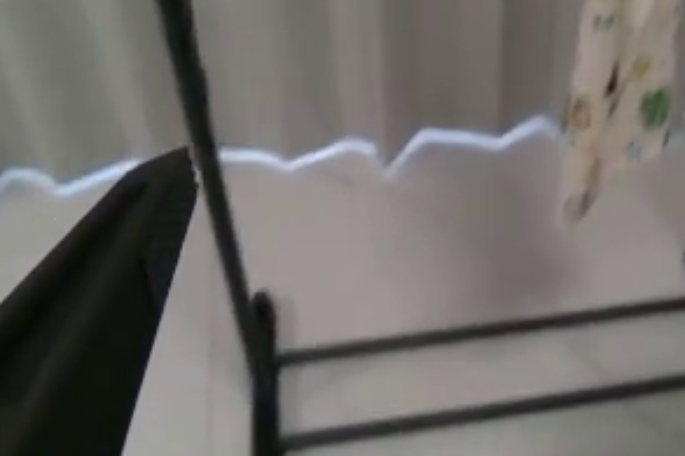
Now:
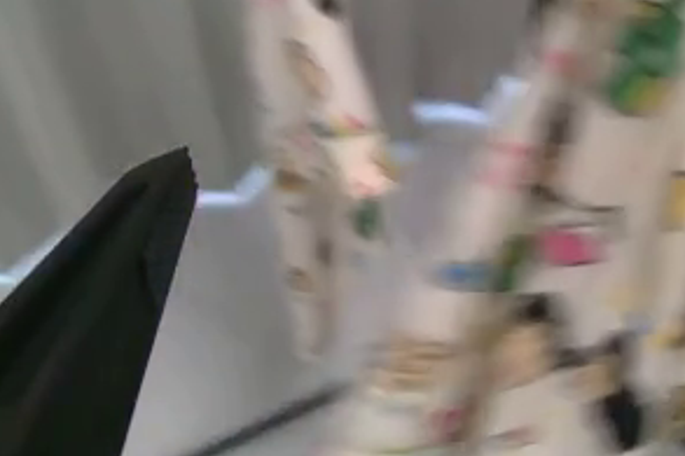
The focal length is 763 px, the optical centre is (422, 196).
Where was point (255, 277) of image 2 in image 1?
[505, 216]
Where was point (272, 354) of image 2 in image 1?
[508, 281]
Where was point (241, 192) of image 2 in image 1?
[505, 146]
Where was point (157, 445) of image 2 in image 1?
[389, 326]
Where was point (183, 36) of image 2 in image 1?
out of view
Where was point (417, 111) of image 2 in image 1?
out of view
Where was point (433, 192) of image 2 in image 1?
out of view
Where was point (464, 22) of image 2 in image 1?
out of view
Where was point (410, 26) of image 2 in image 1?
out of view
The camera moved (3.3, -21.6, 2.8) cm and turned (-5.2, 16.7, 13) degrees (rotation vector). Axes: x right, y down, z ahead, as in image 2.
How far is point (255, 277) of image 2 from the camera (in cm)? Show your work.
In image 1: (505, 216)
Lens distortion: small
With the camera's turn undone = (505, 216) rotated by (5.2, -16.7, -13) degrees = (277, 153)
Disparity in y = 153 - 277 = -124 px
Pixels from centre = 153 - 196 = -43 px
Depth = (focal length * move down - pixels from centre * move ahead) / disparity = (763 * (-21.6) - (-43) * 2.8) / (-124) = (-16480.8 - (-120.4)) / (-124) = -16360.4 / (-124) = 131.9 cm
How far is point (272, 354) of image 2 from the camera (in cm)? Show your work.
In image 1: (508, 281)
Lens distortion: small
With the camera's turn undone = (508, 281) rotated by (5.2, -16.7, -13) degrees = (295, 216)
Disparity in y = 216 - 354 = -138 px
Pixels from centre = 216 - 196 = 20 px
Depth = (focal length * move down - pixels from centre * move ahead) / disparity = (763 * (-21.6) - 20 * 2.8) / (-138) = (-16480.8 - 56) / (-138) = -16536.8 / (-138) = 119.8 cm
